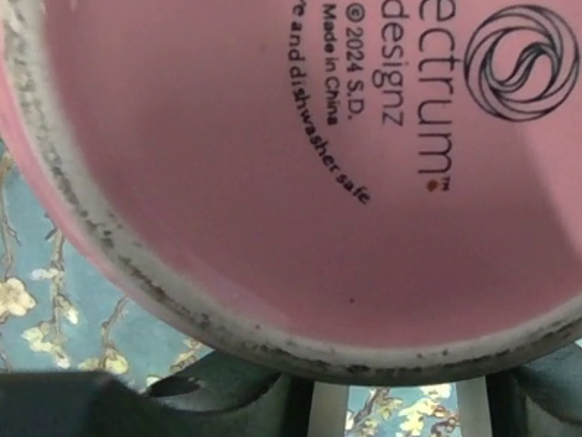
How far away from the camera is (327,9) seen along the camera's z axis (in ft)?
0.205

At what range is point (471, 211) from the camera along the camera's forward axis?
0.222 feet

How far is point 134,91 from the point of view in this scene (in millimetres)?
67

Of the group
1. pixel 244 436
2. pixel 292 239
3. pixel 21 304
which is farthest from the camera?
pixel 21 304

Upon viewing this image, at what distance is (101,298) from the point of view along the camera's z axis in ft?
0.696

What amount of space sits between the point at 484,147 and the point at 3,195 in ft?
0.552

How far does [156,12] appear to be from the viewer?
6.4cm

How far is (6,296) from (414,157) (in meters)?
0.180

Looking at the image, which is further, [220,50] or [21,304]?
[21,304]

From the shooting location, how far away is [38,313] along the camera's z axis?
216 mm

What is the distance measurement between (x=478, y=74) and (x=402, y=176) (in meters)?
0.014

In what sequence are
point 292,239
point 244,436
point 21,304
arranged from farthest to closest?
point 21,304
point 292,239
point 244,436

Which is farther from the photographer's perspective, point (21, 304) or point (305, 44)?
point (21, 304)

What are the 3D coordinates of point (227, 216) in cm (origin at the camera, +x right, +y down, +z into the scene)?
(-0.7, 0.0, 7.2)

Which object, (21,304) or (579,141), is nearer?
(579,141)

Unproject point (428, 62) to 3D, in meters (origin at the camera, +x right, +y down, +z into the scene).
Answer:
(0.014, -0.016, 0.063)

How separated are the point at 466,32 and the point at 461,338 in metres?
0.035

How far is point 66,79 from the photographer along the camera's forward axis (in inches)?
2.62

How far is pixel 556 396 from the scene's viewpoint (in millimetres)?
65

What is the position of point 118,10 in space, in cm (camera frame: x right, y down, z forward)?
(-1.7, -2.0, 6.5)

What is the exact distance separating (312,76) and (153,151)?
1.9 centimetres

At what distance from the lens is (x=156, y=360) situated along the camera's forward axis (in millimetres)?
221
